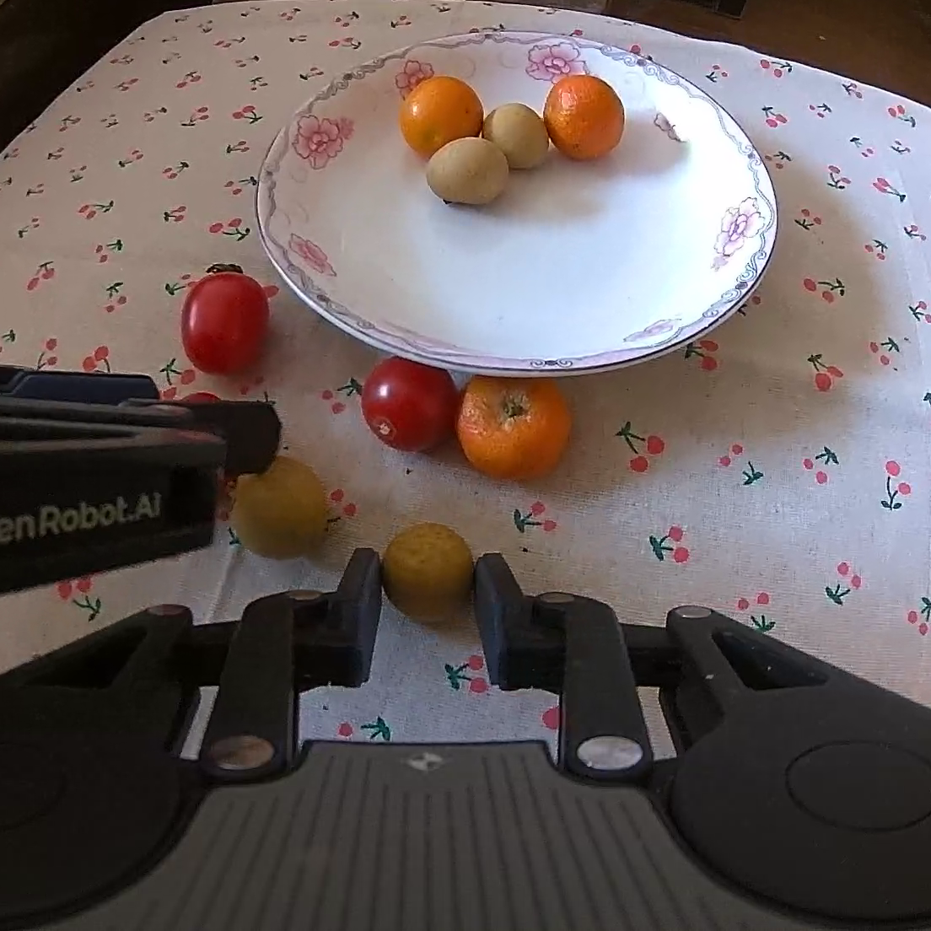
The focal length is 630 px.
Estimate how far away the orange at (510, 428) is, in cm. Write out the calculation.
Real size ≈ 3.2 cm
Edge pixels: (455, 426), (570, 432)
Size in the image = √((570 - 455)² + (432 - 426)²) = 115 px
Distance = focal length × real size / size in the image = 630 × 3.2 / 115 = 17.5 cm
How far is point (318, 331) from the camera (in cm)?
21.7
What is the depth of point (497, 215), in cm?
22.6
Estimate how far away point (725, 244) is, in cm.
19.4
